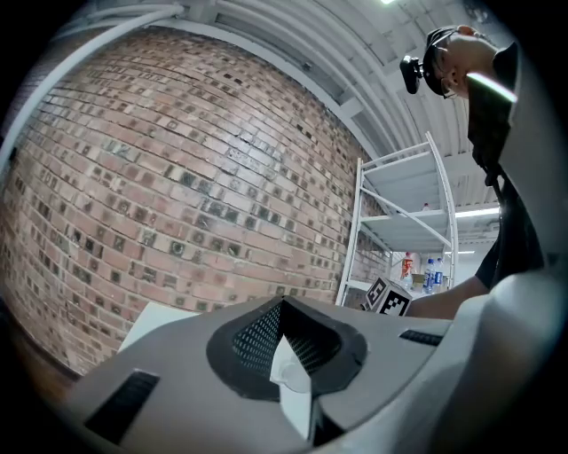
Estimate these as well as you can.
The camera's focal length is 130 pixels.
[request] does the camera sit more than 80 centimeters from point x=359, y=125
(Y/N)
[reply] Y.
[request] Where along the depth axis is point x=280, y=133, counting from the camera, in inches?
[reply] Close to 26.0 inches.
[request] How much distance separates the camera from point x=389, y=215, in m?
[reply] About 0.708 meters.
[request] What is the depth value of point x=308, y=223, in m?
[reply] Looks like 0.708 meters.
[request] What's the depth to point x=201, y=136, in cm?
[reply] About 45.1 centimeters.
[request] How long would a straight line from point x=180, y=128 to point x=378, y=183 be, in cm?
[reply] The distance is about 141.9 centimeters.
